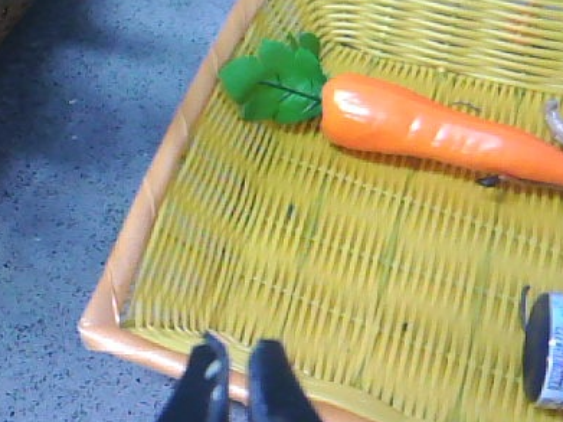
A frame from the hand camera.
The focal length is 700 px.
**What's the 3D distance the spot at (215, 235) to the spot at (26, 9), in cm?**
Between the spot at (215, 235) and the spot at (26, 9), the distance is 25.6 cm.

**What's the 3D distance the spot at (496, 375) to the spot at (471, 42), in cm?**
Between the spot at (496, 375) and the spot at (471, 42), the distance is 19.6 cm.

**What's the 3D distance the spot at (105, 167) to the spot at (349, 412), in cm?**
Between the spot at (105, 167) and the spot at (349, 412), the distance is 22.4 cm.

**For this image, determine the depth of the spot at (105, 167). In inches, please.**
The distance between the lens and the spot at (105, 167) is 16.4 in.

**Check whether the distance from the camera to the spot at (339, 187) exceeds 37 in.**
nope

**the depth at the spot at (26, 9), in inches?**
The camera sees the spot at (26, 9) at a depth of 19.4 in.

